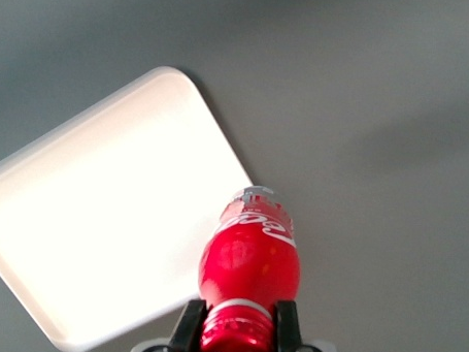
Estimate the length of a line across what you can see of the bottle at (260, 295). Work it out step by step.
Real size ≈ 3.8 cm
Opposite edges: (200, 294), (293, 296)
Size in pixels = sqrt((293 - 200)^2 + (296 - 294)^2) = 93 px
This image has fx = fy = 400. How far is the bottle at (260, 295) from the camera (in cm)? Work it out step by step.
Depth = focal length * real size / size in pixels = 400 * 3.8 / 93 = 16.3 cm
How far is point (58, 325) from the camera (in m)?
0.554
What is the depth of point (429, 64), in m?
0.430
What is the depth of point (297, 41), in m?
0.433
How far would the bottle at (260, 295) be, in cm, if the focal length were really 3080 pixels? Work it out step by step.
Depth = focal length * real size / size in pixels = 3080 * 3.8 / 93 = 125.8 cm
